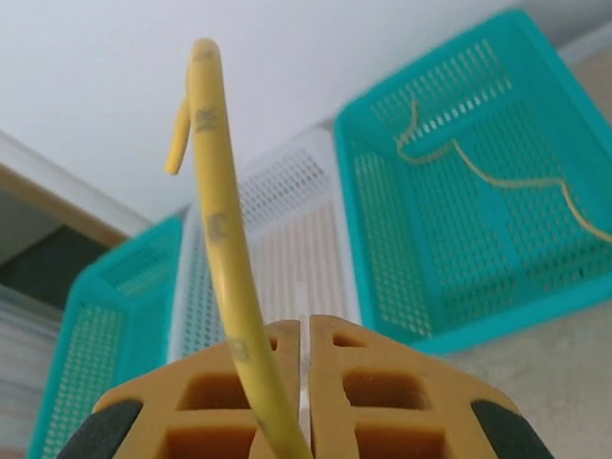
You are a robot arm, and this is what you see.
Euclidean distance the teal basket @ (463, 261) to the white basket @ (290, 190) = 279 mm
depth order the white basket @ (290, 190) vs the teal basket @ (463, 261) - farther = The white basket
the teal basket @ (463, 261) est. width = 262 mm
